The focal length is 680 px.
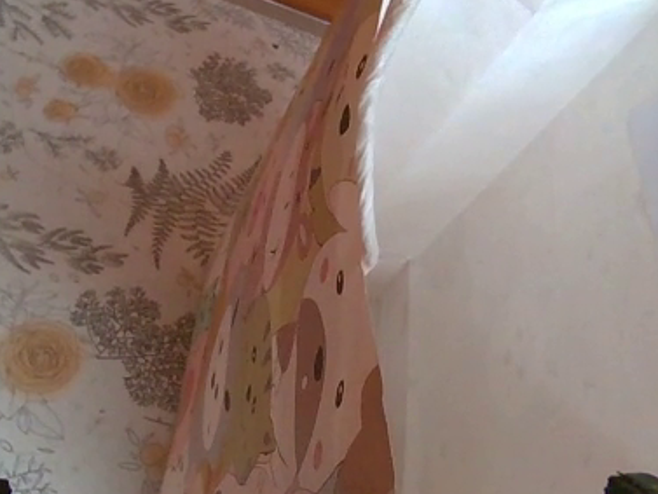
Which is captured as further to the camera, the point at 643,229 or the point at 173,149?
the point at 173,149

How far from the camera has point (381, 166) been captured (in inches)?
11.69

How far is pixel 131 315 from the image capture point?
14.71 inches

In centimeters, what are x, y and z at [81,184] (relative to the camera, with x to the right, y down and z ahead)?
(-14.8, -3.7, 40.2)

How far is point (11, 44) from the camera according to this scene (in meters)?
0.432

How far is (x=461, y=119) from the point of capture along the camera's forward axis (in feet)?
0.907

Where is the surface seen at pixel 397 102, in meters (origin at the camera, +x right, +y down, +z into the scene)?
(0.026, -0.055, 0.264)

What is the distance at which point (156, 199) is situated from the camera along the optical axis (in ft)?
1.360

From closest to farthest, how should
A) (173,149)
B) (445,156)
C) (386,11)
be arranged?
(386,11)
(445,156)
(173,149)

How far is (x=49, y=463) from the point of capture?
32.2cm

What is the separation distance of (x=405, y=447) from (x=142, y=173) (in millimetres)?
229

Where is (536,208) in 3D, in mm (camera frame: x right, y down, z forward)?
(84, -15, 281)

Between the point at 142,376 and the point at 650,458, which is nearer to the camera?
the point at 650,458

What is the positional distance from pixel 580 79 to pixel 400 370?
6.39 inches

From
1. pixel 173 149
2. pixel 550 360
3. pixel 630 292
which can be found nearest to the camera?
pixel 630 292

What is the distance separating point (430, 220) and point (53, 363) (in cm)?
20.6

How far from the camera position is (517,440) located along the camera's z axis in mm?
260

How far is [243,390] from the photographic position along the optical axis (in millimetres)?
186

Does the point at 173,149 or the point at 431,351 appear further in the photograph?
the point at 173,149

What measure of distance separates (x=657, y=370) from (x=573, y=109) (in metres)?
0.109

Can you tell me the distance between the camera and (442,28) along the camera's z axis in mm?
236

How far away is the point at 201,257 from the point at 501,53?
224 millimetres

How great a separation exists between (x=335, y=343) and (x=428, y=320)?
0.704 ft
